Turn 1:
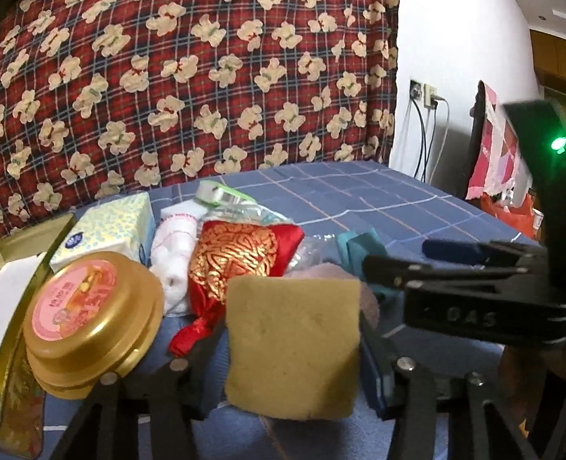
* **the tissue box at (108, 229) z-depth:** 18.9 centimeters
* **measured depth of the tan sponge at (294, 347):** 9.1 centimeters
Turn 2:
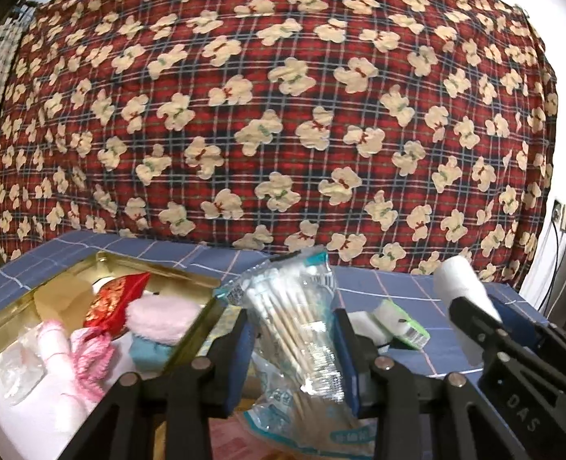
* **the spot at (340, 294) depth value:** 36.3 centimeters
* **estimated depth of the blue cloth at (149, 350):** 16.8 centimeters
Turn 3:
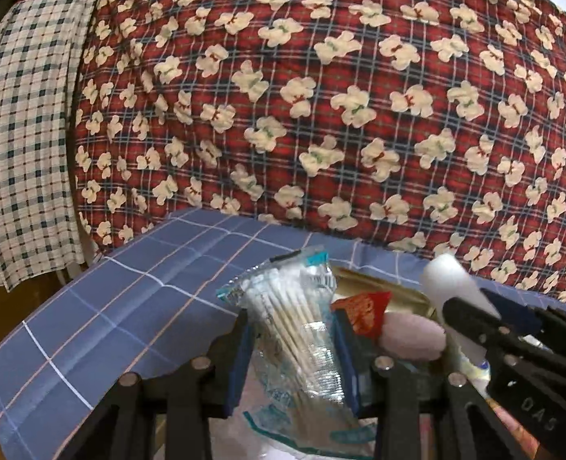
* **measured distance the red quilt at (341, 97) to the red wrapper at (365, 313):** 33.9 centimeters
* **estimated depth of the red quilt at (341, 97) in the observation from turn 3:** 36.9 centimeters
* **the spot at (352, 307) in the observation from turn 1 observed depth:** 9.4 centimeters
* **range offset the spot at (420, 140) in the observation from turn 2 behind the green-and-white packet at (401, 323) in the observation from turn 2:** 18.0 centimeters
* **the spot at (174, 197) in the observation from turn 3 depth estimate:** 59.0 centimeters
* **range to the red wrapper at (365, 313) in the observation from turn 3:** 22.0 centimeters
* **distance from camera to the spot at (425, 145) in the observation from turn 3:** 36.0 centimeters
